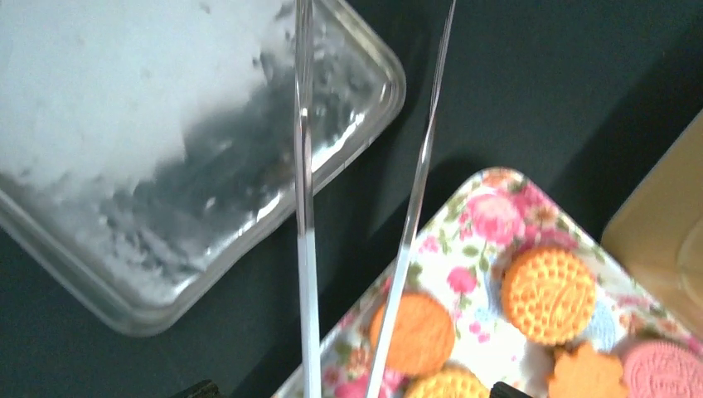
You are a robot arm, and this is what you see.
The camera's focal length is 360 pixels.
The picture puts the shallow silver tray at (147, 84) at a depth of 17 cm.
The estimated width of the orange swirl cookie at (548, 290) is 5 cm.
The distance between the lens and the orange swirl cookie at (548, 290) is 18 cm.
